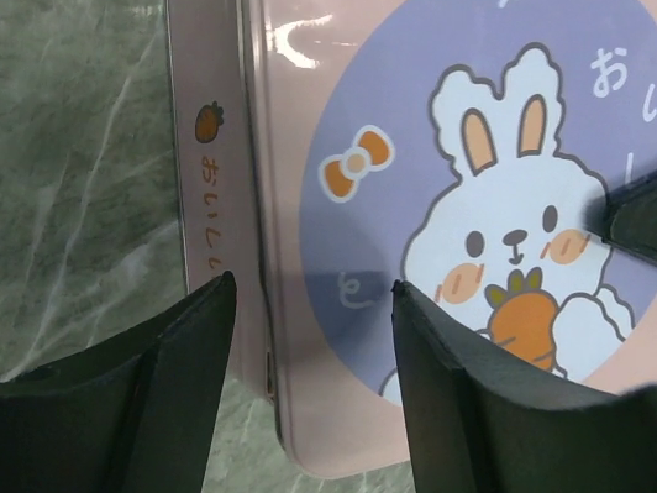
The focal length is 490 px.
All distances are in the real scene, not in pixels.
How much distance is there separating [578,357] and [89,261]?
0.647 ft

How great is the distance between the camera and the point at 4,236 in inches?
6.58

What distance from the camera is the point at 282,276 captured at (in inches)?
5.51

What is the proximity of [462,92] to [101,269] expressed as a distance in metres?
0.151

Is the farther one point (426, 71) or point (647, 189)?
point (647, 189)

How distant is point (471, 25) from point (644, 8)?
0.069 metres

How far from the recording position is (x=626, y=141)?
6.73 inches

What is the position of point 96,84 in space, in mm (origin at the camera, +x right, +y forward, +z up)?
(-84, 174, 59)

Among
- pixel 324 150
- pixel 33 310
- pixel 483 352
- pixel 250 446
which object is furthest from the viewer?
pixel 250 446

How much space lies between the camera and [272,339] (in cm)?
14.6

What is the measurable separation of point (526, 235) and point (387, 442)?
0.087 metres

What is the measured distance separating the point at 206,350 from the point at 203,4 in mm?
109

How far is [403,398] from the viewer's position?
0.128 meters

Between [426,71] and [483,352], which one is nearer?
[483,352]

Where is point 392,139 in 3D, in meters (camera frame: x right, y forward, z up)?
(0.019, 0.141, 0.032)

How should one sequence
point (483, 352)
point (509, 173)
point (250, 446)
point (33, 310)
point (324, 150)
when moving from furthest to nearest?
point (250, 446) > point (33, 310) > point (509, 173) > point (324, 150) > point (483, 352)

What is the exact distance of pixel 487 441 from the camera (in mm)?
62

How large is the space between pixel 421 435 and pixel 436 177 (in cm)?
7.9

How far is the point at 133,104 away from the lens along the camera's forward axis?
0.608 ft

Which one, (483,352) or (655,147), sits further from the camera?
(655,147)

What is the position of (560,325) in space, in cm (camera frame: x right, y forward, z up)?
(8.9, 18.5, -3.0)

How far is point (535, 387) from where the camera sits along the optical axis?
70mm

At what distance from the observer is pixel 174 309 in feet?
0.376
